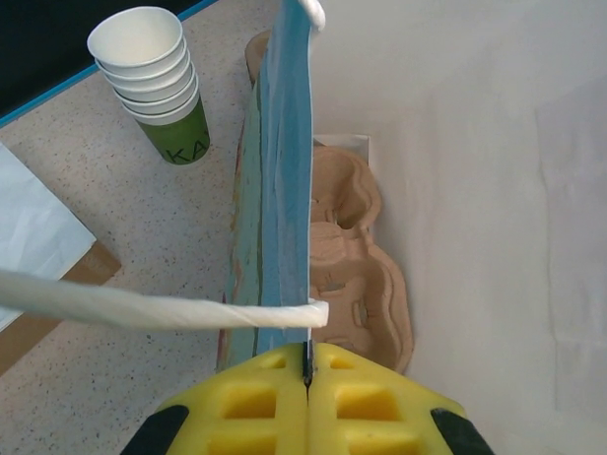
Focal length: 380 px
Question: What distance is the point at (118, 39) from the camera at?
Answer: roughly 0.376 meters

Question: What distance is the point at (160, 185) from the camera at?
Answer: roughly 0.486 meters

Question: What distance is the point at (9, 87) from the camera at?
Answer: roughly 0.559 meters

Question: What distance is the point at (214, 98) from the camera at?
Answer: roughly 0.557 meters

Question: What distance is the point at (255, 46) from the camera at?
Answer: roughly 0.458 meters

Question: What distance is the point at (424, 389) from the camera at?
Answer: roughly 0.068 meters

